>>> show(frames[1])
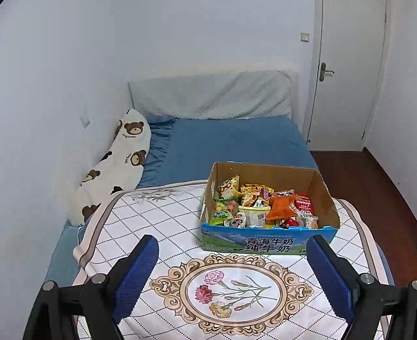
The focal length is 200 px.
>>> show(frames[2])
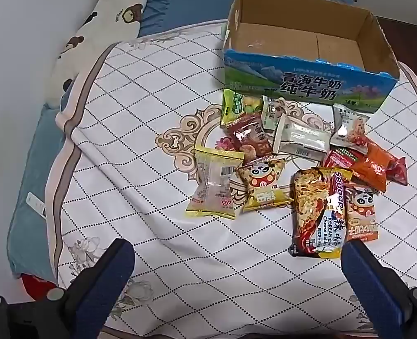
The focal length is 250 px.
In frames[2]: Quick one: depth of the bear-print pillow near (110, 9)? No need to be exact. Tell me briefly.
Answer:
1.1 metres or so.
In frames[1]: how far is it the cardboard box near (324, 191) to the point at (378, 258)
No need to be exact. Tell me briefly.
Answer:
roughly 0.3 metres
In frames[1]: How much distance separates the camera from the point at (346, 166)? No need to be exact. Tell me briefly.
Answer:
Approximately 1.8 metres.
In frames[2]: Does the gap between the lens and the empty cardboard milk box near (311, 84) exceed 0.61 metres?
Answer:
nope
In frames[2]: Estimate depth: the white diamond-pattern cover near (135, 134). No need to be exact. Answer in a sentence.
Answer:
The depth is 0.5 metres.
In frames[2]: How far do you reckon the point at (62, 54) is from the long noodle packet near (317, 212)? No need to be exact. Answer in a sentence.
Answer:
They're about 1.3 metres apart.
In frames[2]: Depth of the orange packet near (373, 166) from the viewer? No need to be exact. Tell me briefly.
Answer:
0.4 metres.
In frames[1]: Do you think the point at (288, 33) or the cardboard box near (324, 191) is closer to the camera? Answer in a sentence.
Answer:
That's the cardboard box near (324, 191).
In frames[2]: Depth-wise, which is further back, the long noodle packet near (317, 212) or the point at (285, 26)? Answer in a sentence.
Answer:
The point at (285, 26), it's more distant.
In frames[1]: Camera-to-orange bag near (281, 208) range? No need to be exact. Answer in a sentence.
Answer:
The camera is 0.5 metres from the orange bag near (281, 208).
